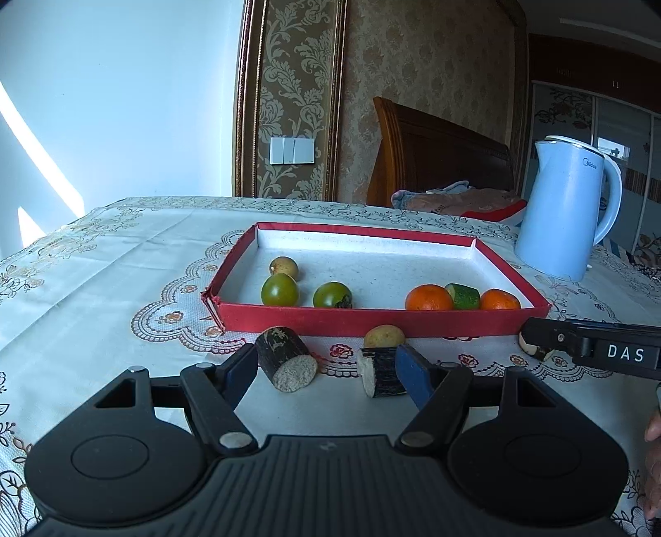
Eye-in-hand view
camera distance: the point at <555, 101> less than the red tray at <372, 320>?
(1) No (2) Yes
1
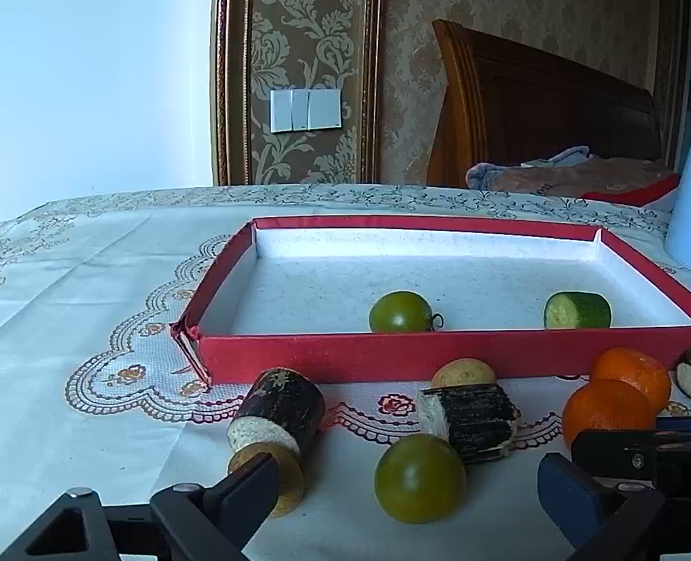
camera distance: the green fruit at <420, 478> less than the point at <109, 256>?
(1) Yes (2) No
1
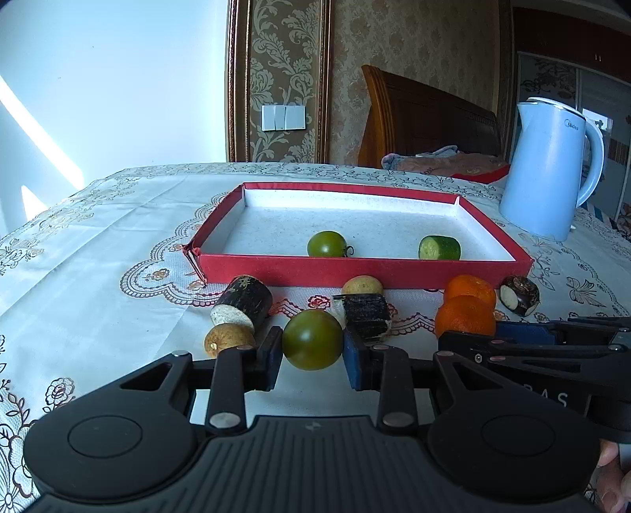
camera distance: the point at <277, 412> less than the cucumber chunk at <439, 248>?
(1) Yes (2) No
1
